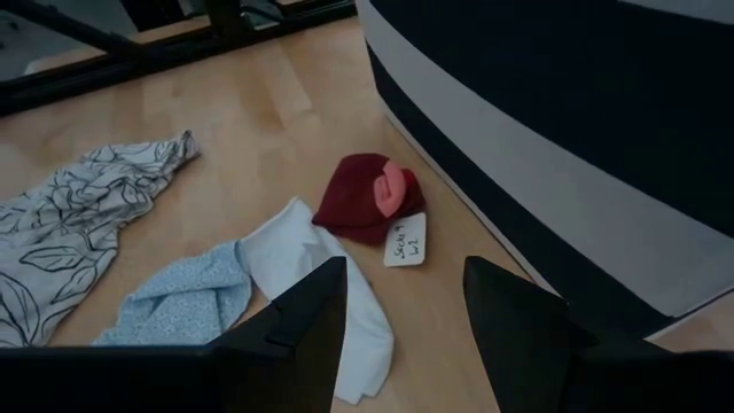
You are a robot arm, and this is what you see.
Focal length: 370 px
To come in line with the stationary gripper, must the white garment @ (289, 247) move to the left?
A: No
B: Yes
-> A
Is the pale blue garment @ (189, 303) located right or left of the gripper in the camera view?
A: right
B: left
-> B
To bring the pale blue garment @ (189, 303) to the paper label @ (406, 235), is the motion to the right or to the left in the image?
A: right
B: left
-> A
